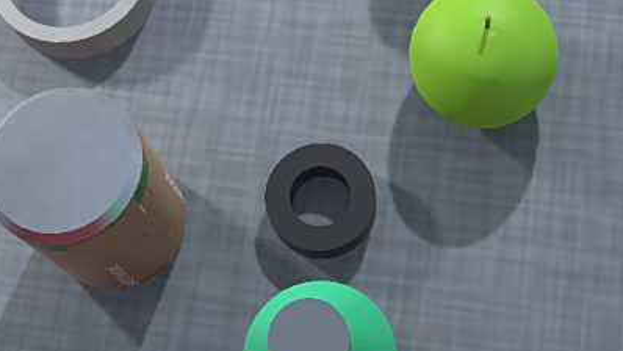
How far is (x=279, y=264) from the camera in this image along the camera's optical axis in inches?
23.30

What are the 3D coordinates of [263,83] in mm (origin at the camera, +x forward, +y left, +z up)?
(622, 27, 51)

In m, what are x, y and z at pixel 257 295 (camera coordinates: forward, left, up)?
(0.588, 0.028, -0.062)

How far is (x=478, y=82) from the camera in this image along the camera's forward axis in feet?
1.789

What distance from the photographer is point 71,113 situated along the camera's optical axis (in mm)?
507

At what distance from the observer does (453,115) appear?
0.567 m

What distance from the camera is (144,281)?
1.936 feet

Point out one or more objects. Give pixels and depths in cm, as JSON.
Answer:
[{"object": "can", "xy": [83, 188], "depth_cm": 49.6}]

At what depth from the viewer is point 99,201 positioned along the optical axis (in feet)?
1.621

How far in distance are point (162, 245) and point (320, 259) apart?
0.083 metres

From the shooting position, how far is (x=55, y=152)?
50.2 cm

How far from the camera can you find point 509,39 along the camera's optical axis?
54.3cm
